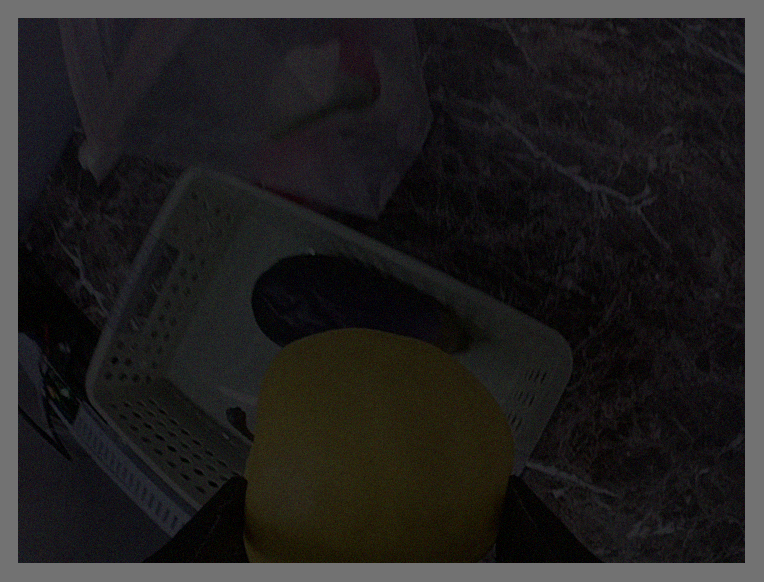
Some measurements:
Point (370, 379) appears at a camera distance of 3 inches.
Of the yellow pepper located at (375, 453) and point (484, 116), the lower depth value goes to the yellow pepper located at (375, 453).
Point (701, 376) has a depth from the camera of 10 inches.
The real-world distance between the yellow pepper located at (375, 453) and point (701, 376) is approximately 12 inches.
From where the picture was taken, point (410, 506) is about 3 inches away.
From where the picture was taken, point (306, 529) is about 3 inches away.
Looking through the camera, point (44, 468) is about 14 inches away.
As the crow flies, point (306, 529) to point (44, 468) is 21 inches.
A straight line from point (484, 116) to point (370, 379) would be 12 inches long.
